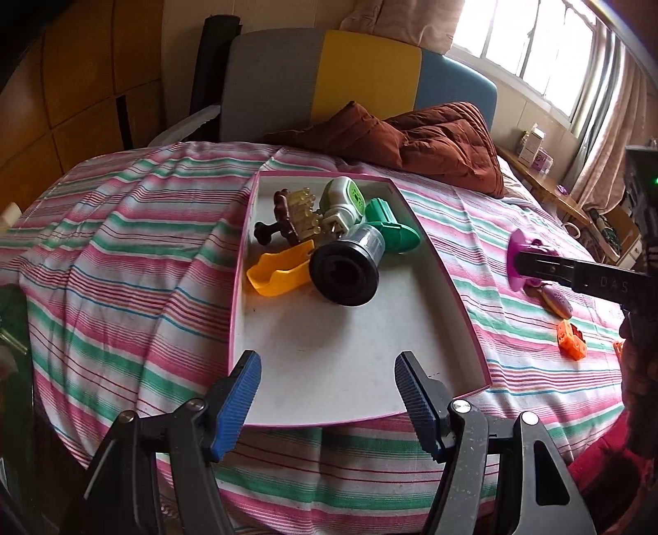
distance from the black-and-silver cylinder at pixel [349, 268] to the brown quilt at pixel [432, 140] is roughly forty-two centimetres
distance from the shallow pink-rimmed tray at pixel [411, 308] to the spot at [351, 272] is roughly seven centimetres
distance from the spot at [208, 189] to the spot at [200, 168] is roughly nine centimetres
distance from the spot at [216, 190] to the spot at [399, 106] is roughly eighty-one centimetres
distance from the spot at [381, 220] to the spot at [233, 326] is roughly seventeen centimetres
